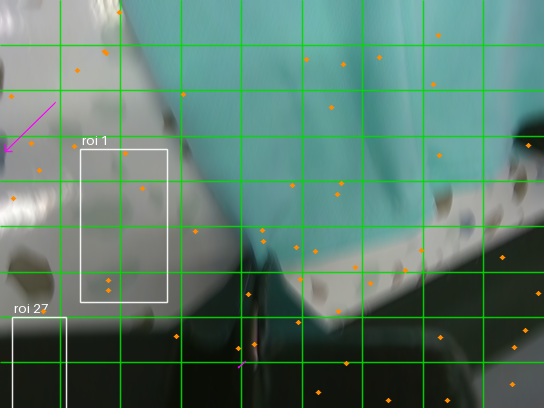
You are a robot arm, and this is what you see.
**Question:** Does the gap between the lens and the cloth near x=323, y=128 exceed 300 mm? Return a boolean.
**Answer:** False

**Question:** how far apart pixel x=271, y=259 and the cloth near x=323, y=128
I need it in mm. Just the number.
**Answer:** 59

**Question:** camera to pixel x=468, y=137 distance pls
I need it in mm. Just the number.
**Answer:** 166

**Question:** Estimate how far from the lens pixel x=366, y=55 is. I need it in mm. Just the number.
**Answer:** 129

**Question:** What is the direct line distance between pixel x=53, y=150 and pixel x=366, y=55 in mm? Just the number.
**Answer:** 119

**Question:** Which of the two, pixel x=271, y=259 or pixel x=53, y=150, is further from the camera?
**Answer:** pixel x=271, y=259

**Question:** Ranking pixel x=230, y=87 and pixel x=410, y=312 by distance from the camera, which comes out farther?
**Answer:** pixel x=410, y=312

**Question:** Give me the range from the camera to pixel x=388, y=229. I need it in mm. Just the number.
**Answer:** 157

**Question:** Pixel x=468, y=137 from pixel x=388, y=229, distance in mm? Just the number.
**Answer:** 63

